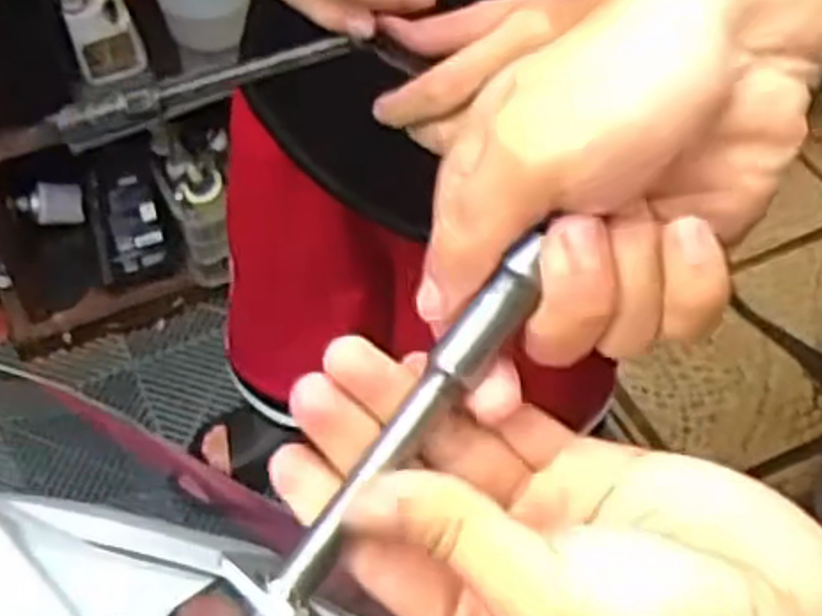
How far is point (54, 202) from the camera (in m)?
1.62
